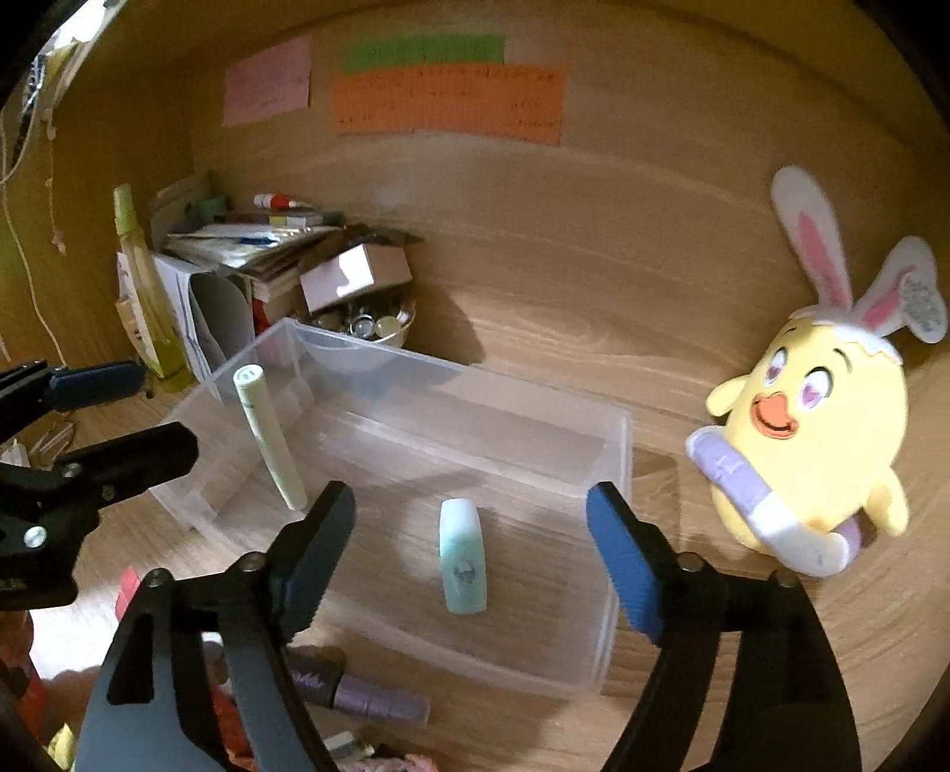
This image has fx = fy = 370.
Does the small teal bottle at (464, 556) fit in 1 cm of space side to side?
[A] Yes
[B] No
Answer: B
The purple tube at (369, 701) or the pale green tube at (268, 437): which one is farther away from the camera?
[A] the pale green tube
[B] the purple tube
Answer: A
